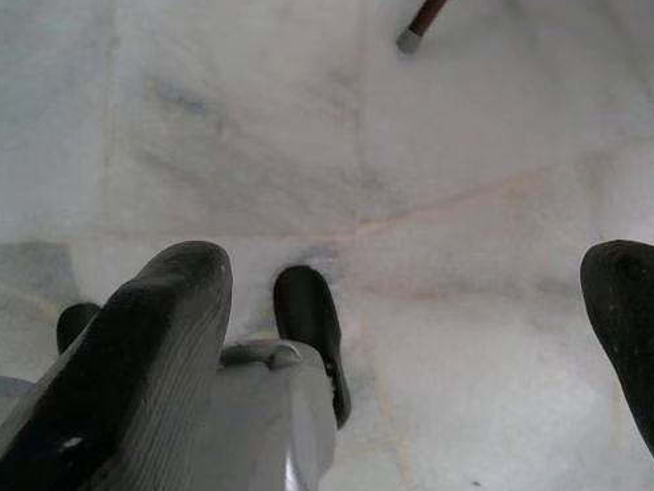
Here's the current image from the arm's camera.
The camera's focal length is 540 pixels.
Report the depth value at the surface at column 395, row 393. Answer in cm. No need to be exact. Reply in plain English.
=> The range from the camera to the surface at column 395, row 393 is 66 centimetres.
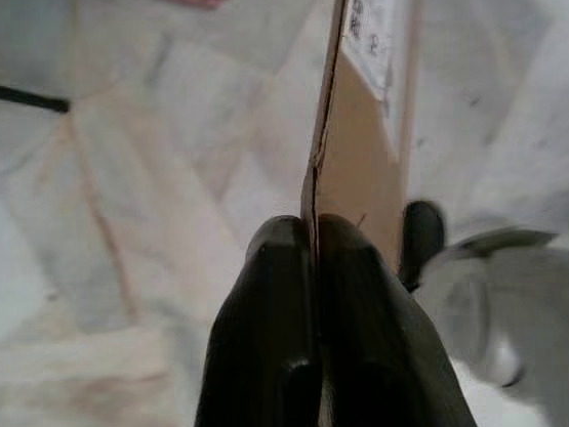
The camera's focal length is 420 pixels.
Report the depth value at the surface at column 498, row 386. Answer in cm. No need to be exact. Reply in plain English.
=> The range from the camera to the surface at column 498, row 386 is 27 centimetres.
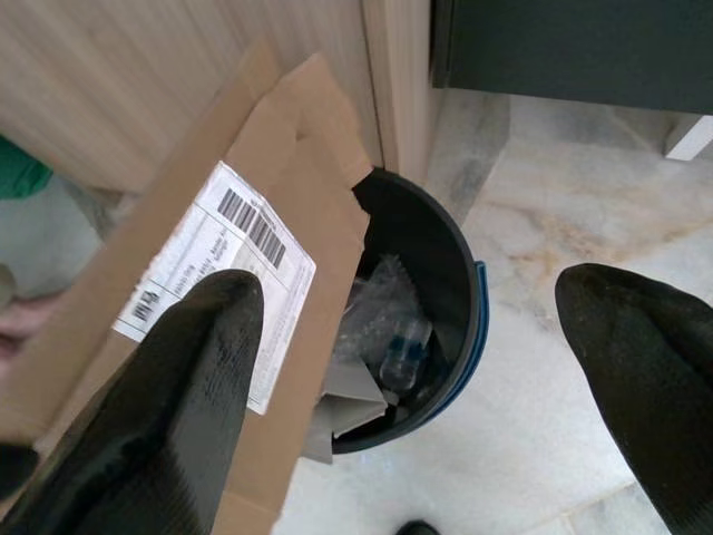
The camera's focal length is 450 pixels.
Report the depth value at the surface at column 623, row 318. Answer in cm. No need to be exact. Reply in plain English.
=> The range from the camera to the surface at column 623, row 318 is 8 centimetres.
